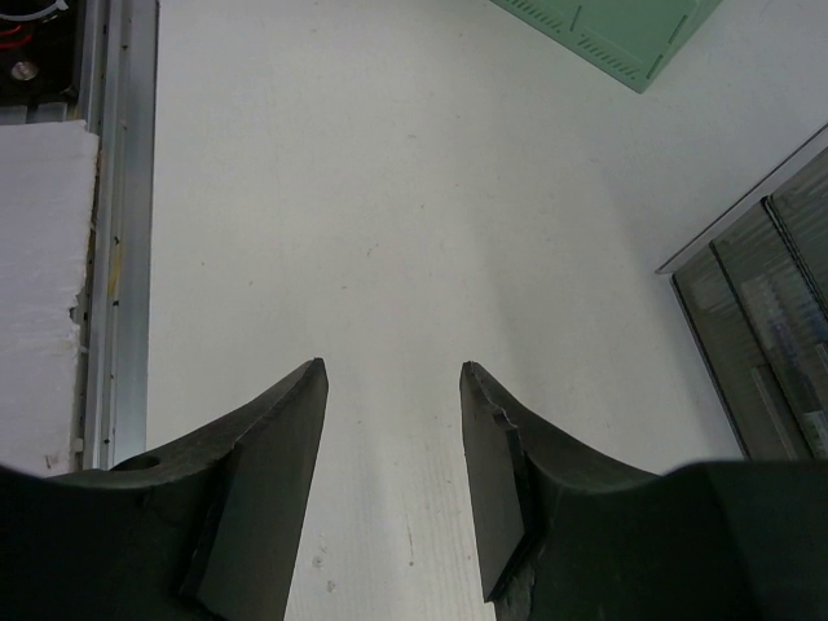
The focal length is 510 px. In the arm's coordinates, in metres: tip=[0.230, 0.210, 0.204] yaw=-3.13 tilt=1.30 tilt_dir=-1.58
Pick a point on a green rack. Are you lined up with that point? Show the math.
Green rack: at (628, 38)
Spot straight below the gripper: (376, 460)
Error right in the picture ≈ 0.194 m
Error up in the picture ≈ 0.336 m
Picture right, in the arm's axes = (cos(yaw), sin(yaw)) = (cos(-3.13), sin(-3.13)) = (-1.000, -0.012)
Picture up, in the arm's axes = (-sin(yaw), cos(yaw)) = (0.012, -1.000)
Move = error right * picture right + error up * picture up = 0.194 * (-1.000, -0.012) + 0.336 * (0.012, -1.000) = (-0.190, -0.338) m
New position = tip + move = (0.230, 0.210) + (-0.190, -0.338) = (0.040, -0.128) m
Distance to move = sqrt((-0.190)^2 + (-0.338)^2) = 0.388 m
Lined up (within 0.02 m)? 0.388 >= 0.02, so no
